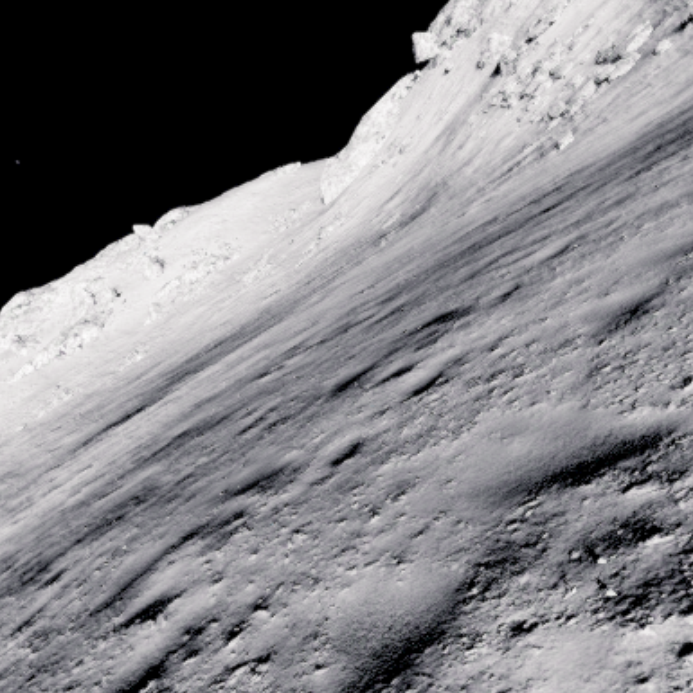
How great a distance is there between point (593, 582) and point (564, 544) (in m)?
0.33

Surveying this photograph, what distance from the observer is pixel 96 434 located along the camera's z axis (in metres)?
27.9

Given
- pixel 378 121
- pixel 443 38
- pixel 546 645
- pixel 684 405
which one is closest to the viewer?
pixel 546 645

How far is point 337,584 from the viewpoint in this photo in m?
4.01

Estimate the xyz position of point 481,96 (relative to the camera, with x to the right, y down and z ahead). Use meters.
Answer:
(9.65, -18.33, 41.84)

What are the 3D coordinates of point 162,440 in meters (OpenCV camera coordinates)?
(-4.58, 2.27, 14.03)

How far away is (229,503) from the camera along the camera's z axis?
6694 millimetres

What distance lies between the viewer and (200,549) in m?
5.86

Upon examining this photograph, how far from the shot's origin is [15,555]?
40.0 feet

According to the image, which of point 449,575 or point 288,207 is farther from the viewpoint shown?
point 288,207

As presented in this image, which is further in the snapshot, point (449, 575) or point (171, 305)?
point (171, 305)

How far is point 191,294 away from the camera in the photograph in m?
57.9

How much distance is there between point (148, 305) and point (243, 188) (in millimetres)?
26129

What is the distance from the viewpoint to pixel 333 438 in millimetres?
6836

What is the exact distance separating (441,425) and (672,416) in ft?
6.87

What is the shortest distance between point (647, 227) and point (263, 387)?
25.8 feet

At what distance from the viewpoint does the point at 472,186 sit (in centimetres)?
3075

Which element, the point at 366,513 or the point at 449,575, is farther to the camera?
the point at 366,513

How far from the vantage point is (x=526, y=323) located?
23.1 feet

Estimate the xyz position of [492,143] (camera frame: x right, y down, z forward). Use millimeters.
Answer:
(8620, -12363, 34913)

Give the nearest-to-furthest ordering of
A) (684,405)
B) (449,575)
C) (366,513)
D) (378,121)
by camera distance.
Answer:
(449,575) → (684,405) → (366,513) → (378,121)

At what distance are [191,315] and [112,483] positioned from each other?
41.9m

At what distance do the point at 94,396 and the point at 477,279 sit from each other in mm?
42779
